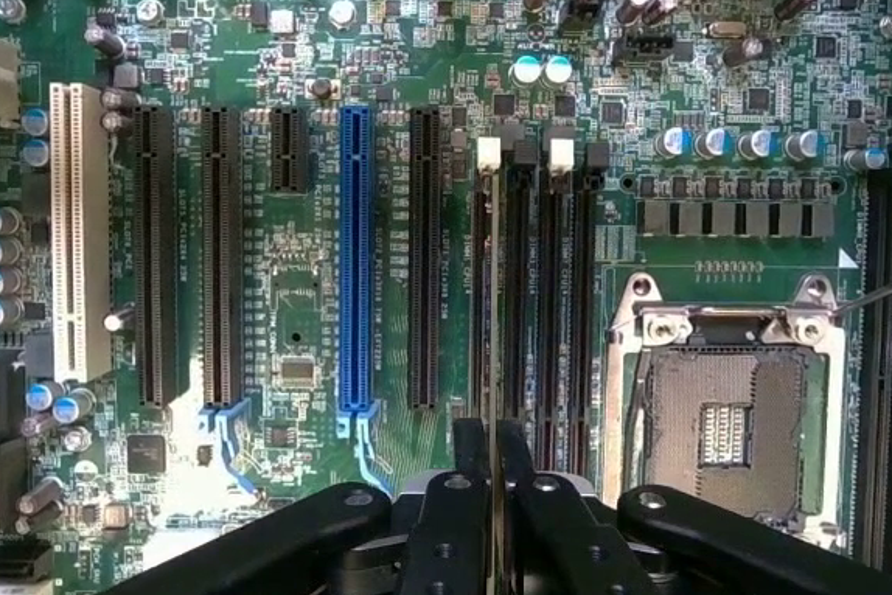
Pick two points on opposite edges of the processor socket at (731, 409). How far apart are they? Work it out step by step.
True size: about 7.7 cm
Endpoints: (605, 408), (843, 411)
Apparent size = sqrt((843 - 605)^2 + (411 - 408)^2) = 238 px
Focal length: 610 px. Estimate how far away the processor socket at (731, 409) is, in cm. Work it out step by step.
Depth = focal length * true size / apparent size = 610 * 7.7 / 238 = 19.7 cm
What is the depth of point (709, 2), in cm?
18.8
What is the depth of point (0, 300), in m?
0.182
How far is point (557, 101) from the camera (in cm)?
18.9
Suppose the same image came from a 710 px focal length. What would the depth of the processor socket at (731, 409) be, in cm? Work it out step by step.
Depth = focal length * true size / apparent size = 710 * 7.7 / 238 = 23.0 cm
